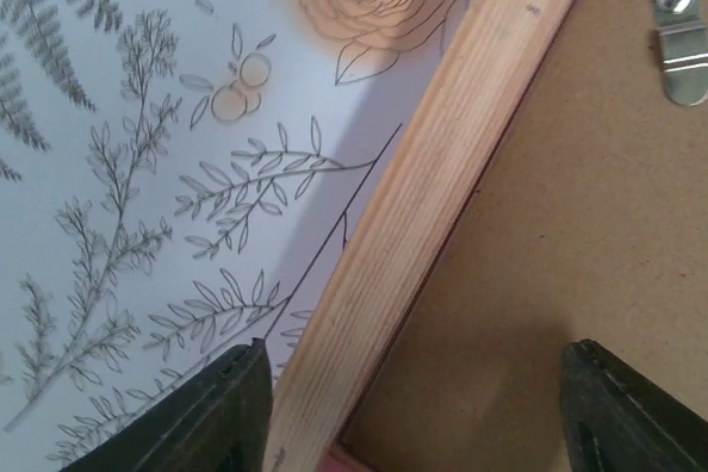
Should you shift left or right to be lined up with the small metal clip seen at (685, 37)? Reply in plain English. Looks like right.
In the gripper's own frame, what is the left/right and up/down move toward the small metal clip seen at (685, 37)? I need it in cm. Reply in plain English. You'd move 4.9cm right and 5.6cm up.
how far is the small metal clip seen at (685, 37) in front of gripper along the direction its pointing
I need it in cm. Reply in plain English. Something like 2.4cm.
